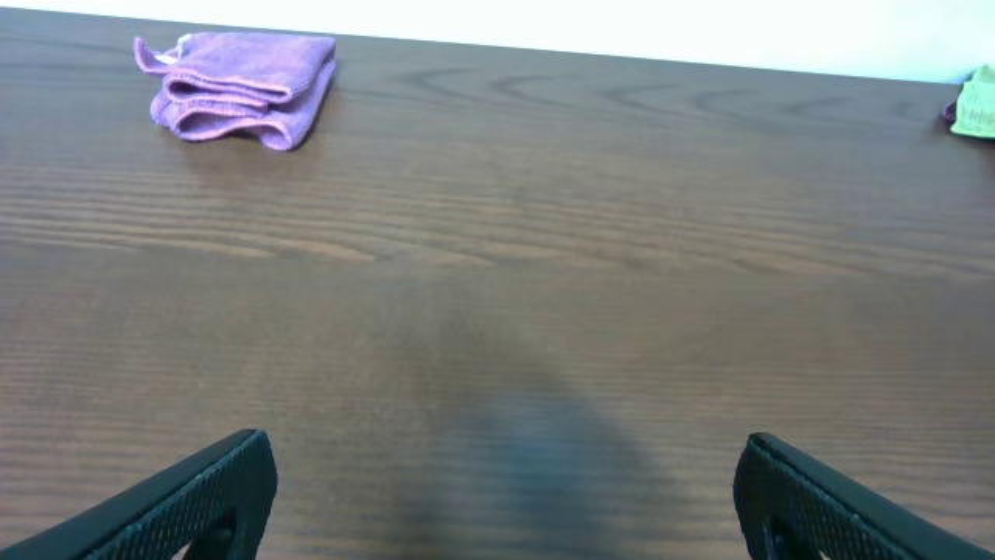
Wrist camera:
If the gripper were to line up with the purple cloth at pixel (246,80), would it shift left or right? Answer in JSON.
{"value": "left"}
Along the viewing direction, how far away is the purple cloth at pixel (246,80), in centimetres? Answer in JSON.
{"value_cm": 36.6}
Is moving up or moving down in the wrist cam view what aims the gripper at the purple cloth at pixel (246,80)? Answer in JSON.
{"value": "up"}
